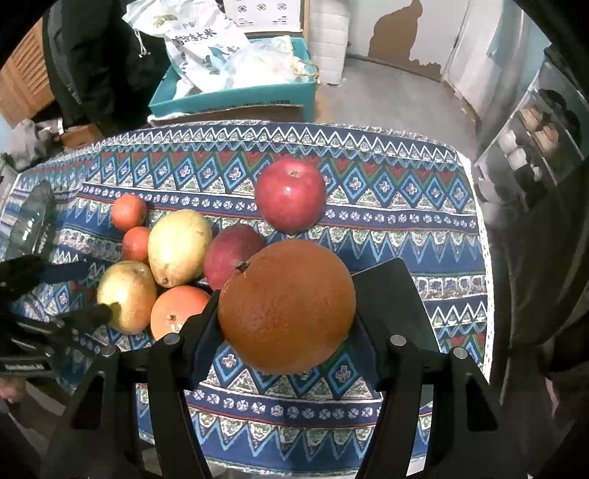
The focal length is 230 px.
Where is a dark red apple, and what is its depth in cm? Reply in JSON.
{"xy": [291, 193], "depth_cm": 19.2}
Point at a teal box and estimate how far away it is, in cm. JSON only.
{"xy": [289, 94], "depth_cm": 37.6}
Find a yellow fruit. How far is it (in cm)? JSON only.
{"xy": [180, 237], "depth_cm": 18.4}
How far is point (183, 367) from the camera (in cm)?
6.2
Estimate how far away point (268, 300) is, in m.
0.077
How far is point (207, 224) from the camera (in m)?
0.208
